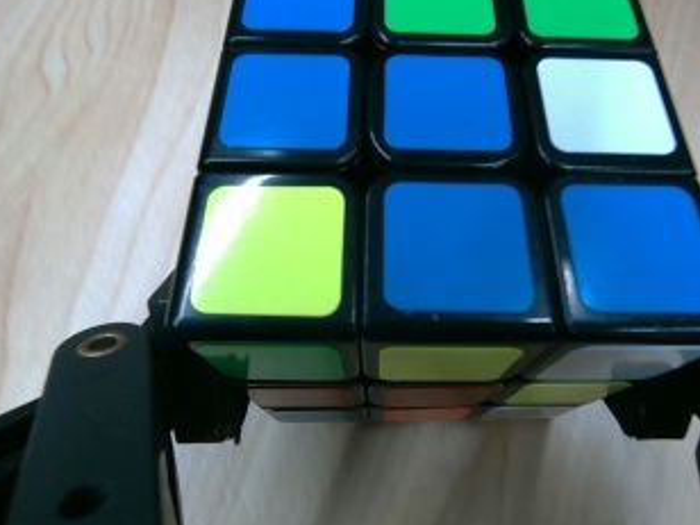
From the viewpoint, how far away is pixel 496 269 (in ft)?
0.18

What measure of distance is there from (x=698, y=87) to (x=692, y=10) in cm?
2.8

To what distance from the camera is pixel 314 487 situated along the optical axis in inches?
4.14

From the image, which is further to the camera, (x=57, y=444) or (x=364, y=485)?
(x=364, y=485)

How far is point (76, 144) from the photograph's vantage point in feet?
0.47

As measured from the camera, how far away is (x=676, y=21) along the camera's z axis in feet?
0.45

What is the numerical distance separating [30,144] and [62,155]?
0.01m

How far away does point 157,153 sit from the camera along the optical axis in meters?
0.14

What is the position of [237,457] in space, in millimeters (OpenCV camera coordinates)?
(-24, 43, 109)

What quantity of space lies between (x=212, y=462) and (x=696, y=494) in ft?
0.33

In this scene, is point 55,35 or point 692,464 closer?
point 692,464

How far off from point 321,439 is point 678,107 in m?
0.13

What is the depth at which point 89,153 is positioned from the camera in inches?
5.62

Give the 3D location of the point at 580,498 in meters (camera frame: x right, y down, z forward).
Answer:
(0.048, 0.049, 0.099)

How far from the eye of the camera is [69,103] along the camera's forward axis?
0.15 metres

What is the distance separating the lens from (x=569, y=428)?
0.10 meters

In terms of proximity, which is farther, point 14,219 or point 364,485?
point 14,219
